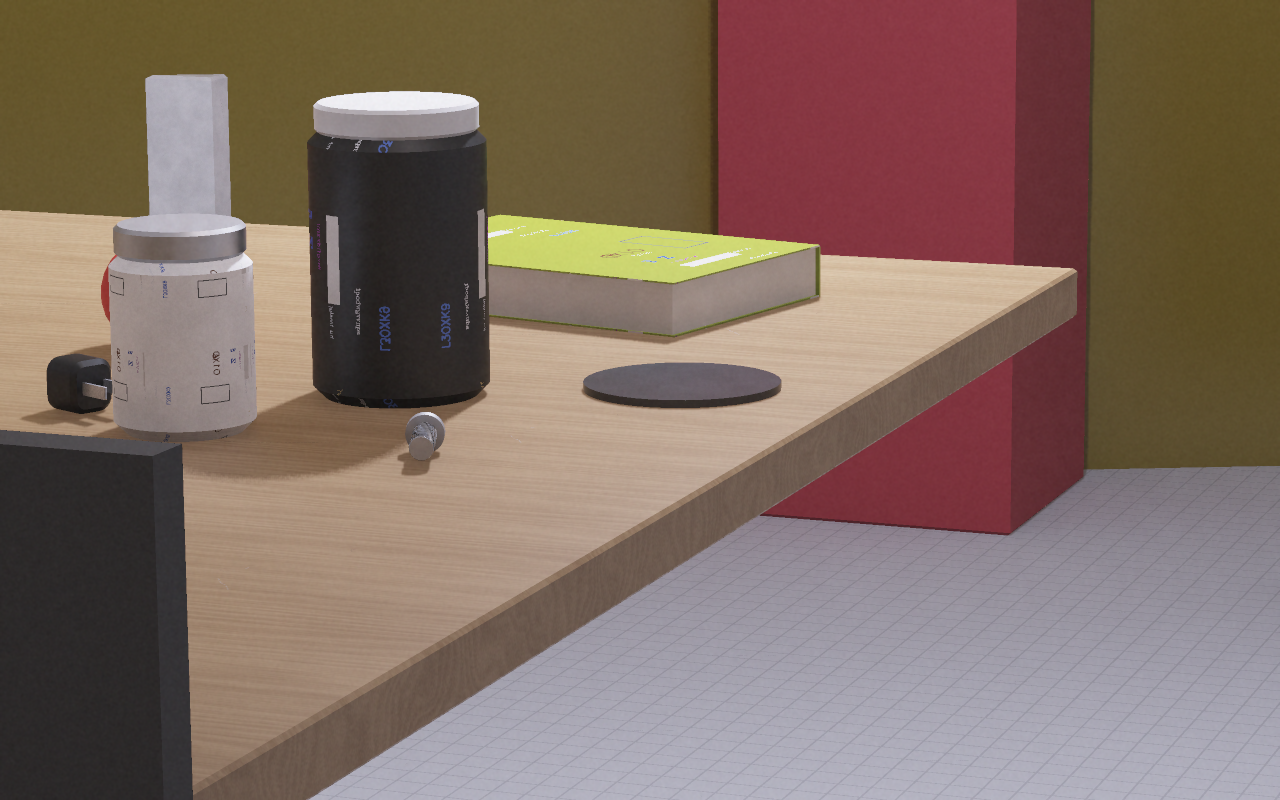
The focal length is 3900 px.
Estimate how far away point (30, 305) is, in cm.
224.1
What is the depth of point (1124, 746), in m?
3.706
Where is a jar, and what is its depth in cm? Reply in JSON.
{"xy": [398, 249], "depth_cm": 191.8}
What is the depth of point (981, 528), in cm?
456.8
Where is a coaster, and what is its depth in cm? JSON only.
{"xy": [682, 385], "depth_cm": 197.2}
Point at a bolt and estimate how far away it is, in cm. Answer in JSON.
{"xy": [424, 435], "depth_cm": 180.1}
